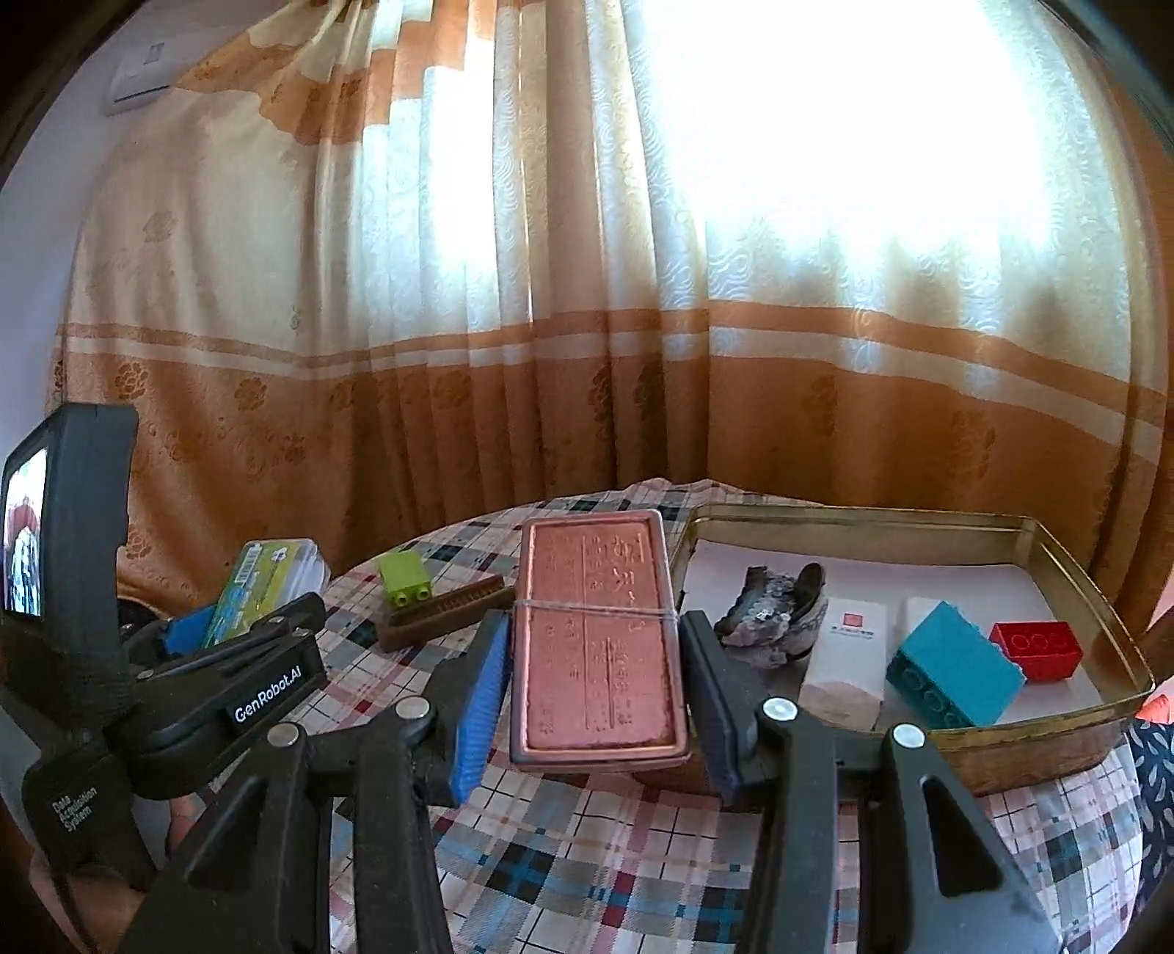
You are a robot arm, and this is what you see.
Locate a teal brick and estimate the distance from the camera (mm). <951, 676>, 140 mm
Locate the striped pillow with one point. I can't see the striped pillow here.
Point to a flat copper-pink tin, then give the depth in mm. <599, 639>, 111 mm
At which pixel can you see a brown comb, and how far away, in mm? <441, 621>, 279 mm
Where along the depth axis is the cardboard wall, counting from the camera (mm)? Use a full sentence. I don't see the cardboard wall anywhere in the frame.
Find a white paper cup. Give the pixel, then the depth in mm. I can't answer that: there isn't a white paper cup in the photo.
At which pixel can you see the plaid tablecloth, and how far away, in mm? <588, 845>, 147 mm
